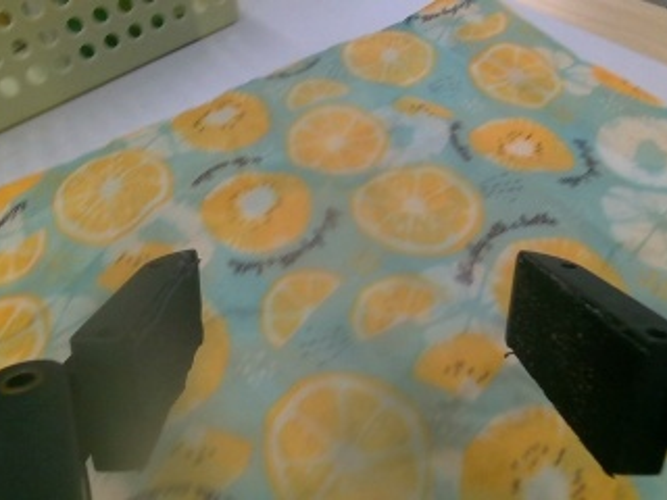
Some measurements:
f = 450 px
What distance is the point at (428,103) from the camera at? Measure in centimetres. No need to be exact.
23
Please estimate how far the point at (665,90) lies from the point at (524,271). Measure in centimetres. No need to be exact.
20
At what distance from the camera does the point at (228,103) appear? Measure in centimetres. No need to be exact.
23
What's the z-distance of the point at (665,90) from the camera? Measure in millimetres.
233
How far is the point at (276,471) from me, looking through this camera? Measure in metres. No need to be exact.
0.13
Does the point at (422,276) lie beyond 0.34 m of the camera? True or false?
False.
